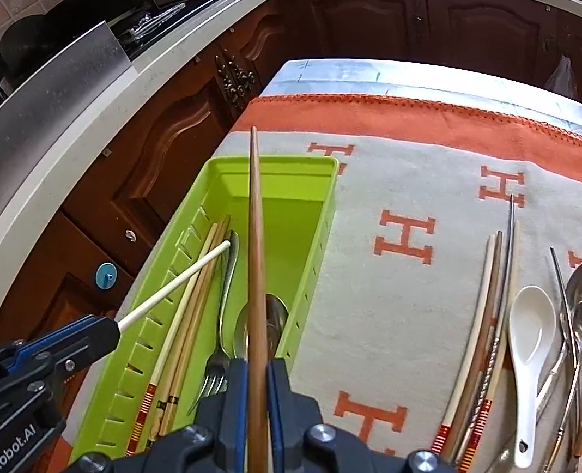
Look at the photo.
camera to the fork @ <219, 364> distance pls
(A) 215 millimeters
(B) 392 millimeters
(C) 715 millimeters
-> A
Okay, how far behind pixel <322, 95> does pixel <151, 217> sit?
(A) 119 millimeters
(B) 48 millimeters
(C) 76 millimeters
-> C
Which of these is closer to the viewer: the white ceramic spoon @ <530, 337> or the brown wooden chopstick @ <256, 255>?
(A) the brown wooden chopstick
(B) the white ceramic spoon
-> A
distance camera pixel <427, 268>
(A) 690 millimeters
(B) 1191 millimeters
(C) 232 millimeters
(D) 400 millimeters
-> C
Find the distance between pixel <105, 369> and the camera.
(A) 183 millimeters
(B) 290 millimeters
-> A
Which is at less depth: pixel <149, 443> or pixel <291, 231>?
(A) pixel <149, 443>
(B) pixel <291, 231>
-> A
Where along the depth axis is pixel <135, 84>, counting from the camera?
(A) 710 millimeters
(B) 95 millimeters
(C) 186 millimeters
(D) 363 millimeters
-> D
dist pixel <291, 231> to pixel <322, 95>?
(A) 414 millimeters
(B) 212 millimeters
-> B
